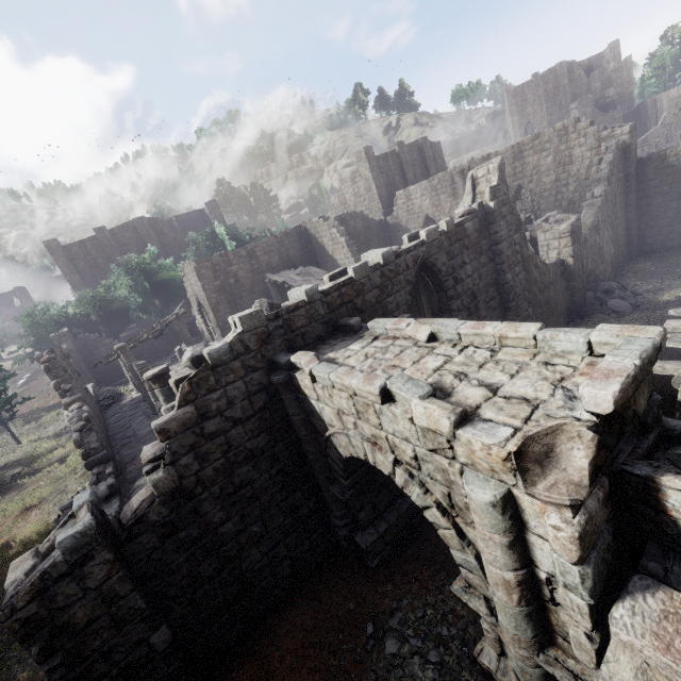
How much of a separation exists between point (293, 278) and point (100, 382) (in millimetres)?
19489

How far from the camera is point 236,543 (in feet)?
22.3

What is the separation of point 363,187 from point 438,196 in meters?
9.33

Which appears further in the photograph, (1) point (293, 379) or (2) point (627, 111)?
(2) point (627, 111)

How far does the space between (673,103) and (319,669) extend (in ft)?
252

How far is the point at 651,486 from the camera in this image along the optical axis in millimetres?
2990

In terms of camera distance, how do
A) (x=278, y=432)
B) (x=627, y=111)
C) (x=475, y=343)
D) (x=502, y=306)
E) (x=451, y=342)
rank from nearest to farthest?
(x=475, y=343)
(x=451, y=342)
(x=278, y=432)
(x=502, y=306)
(x=627, y=111)

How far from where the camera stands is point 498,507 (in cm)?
318

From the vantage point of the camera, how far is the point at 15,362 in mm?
28719

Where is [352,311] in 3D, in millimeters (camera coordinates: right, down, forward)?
(298, -712, 8281)

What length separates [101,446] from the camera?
12.7 metres

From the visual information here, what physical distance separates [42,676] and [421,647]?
27.5 feet

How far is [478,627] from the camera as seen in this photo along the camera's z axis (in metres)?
5.91

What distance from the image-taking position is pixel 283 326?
7219 millimetres

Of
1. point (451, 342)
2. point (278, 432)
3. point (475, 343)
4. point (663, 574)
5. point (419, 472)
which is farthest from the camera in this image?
point (278, 432)

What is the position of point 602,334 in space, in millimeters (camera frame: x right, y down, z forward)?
(2801, -63, 3637)

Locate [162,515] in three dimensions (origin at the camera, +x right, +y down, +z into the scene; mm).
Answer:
(-3124, 3068, 5969)

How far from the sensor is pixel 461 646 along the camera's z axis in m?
5.69

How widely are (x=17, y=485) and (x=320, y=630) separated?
18655mm

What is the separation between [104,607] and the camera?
5227 mm

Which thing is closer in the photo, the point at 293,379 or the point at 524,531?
the point at 524,531

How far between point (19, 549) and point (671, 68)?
121m

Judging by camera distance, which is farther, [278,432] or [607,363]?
[278,432]
